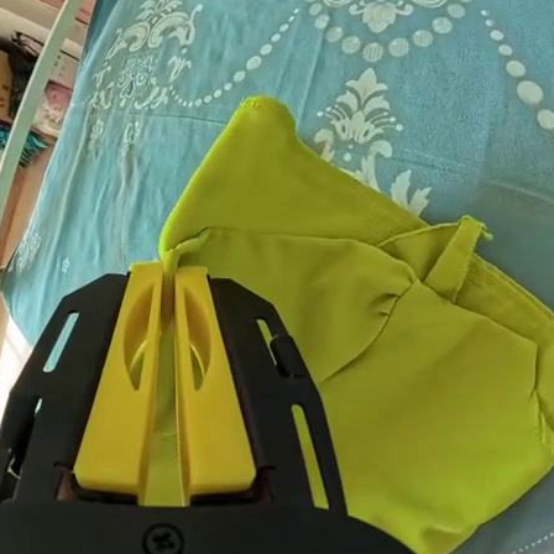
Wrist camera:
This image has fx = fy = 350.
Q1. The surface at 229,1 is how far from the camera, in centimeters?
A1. 33.1

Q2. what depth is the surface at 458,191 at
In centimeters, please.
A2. 20.8

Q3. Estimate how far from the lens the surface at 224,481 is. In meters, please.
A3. 0.059

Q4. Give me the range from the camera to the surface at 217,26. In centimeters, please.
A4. 33.7

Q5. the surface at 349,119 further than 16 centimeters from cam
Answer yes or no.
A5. yes

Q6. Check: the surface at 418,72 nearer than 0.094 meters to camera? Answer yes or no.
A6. no

